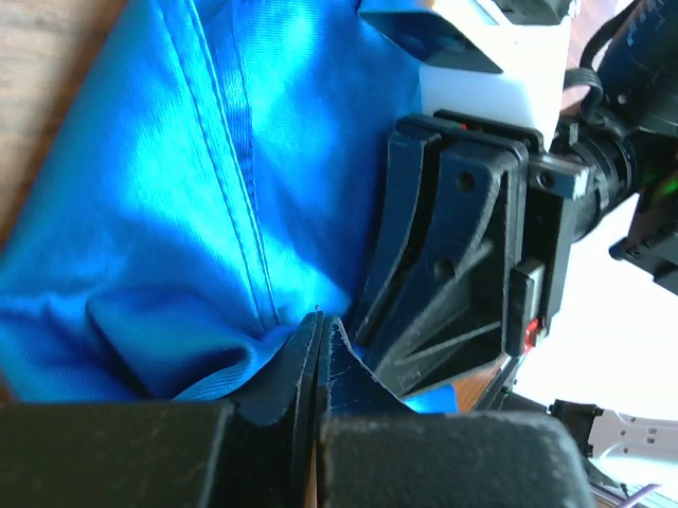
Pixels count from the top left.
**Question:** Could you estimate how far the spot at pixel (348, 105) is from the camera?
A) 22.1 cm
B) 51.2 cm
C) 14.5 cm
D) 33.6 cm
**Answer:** C)

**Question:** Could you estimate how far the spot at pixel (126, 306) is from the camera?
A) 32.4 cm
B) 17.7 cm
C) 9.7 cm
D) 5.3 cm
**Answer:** C)

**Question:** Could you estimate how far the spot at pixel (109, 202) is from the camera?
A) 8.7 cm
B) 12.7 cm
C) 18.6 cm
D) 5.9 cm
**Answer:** A)

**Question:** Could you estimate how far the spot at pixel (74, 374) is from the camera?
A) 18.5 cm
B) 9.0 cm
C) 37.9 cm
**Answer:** B)

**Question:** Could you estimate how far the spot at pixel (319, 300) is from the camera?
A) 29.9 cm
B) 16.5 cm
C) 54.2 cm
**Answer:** B)

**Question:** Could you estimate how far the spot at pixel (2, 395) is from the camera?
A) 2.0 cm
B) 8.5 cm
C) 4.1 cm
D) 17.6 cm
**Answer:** B)

